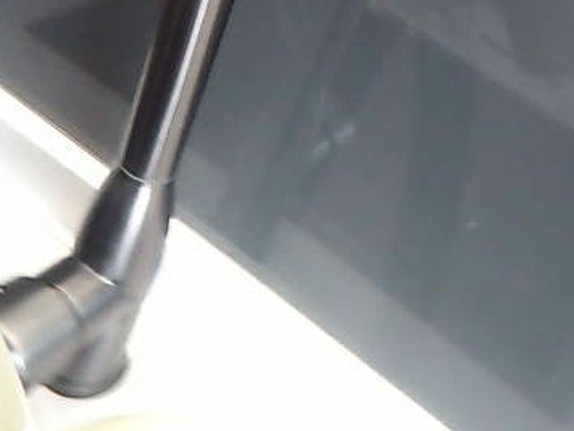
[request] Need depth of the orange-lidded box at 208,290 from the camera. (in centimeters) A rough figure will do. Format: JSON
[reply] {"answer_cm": null}
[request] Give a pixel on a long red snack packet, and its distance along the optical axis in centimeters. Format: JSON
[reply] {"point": null, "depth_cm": null}
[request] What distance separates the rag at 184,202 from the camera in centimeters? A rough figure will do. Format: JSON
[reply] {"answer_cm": null}
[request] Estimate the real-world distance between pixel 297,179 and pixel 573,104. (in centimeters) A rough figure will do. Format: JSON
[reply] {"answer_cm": 14}
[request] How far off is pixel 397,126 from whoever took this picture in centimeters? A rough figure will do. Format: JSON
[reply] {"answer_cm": 32}
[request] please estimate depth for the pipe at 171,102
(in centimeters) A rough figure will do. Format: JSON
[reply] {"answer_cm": 28}
